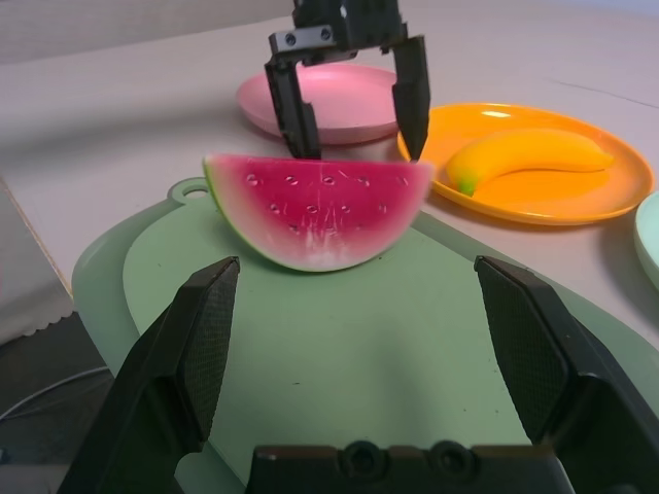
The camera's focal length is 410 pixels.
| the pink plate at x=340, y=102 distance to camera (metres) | 0.434 |
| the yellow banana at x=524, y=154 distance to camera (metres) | 0.310 |
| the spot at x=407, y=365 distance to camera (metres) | 0.192 |
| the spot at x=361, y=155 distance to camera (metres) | 0.356 |
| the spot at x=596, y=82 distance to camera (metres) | 0.506 |
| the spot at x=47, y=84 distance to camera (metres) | 0.483 |
